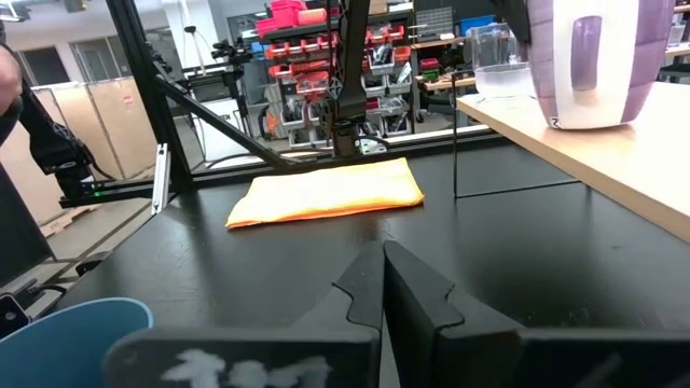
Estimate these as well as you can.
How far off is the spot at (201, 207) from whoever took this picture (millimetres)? 628
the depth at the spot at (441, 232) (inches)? 17.2
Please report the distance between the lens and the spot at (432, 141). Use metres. 0.746
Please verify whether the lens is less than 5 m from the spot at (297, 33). yes
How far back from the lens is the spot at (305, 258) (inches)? 16.8
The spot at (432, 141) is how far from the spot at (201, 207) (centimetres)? 48.2
